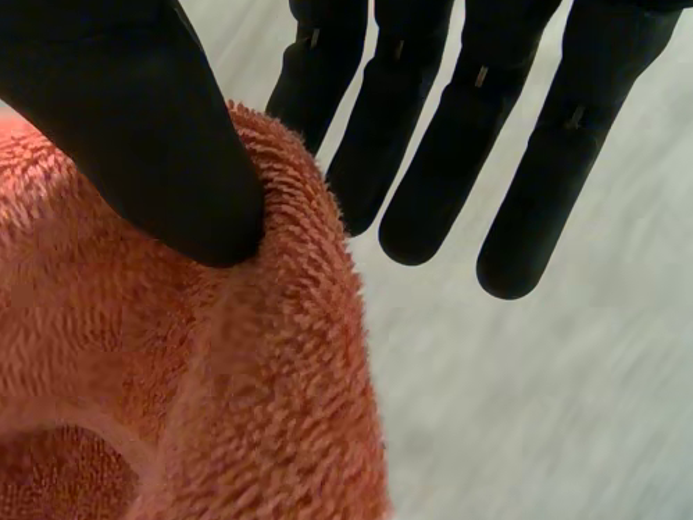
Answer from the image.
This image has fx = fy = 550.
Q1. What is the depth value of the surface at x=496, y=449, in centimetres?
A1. It's 55.5 centimetres away.

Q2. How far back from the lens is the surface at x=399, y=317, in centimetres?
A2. It's about 56.8 centimetres away.

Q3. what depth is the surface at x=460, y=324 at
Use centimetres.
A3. I'd say 56.2 centimetres.

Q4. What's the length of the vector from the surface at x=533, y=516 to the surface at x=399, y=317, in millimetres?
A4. Close to 245 millimetres.

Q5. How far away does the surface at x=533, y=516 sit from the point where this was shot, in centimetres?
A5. It's 54.9 centimetres away.

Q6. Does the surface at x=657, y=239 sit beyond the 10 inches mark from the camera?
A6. yes

